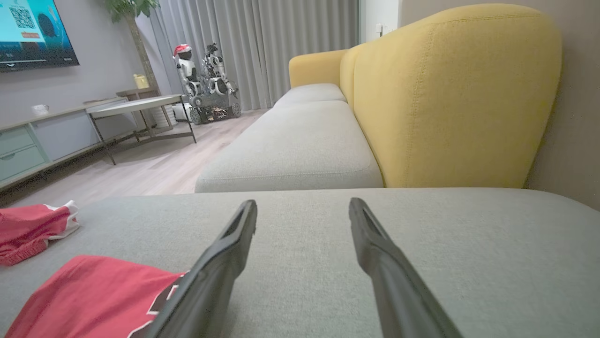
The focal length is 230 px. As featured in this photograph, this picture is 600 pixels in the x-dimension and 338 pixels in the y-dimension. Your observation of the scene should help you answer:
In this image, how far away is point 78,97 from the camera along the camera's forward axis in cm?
229.3

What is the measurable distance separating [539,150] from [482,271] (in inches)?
17.74

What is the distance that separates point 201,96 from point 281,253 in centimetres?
348.3

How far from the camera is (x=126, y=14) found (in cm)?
269.8

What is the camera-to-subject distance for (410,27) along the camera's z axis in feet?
1.815

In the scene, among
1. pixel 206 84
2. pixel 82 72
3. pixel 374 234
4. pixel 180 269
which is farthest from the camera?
pixel 206 84

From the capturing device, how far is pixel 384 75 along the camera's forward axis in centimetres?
65.1

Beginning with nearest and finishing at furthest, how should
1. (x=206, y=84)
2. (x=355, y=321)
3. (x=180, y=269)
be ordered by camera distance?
(x=355, y=321) → (x=180, y=269) → (x=206, y=84)

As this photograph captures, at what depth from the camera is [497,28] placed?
15.94 inches

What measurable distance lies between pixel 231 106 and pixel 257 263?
3.416 m

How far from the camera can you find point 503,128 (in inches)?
18.41

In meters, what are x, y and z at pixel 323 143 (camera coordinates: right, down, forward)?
(0.075, -0.145, 0.755)

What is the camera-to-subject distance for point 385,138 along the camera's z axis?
2.090 feet

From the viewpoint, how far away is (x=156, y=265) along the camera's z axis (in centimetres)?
31.5

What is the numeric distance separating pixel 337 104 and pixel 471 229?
3.958ft

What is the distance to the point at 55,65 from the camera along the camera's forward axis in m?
2.023

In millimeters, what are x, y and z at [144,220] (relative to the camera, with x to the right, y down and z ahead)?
(-292, 62, 428)

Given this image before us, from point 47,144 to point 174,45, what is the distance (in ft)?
8.375

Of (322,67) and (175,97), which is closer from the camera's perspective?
(175,97)

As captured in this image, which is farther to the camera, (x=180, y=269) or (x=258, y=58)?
(x=258, y=58)

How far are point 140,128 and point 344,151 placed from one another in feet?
9.484

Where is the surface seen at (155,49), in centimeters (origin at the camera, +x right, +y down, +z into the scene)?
(-220.0, -209.3, 342.4)

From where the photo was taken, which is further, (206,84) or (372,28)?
(206,84)
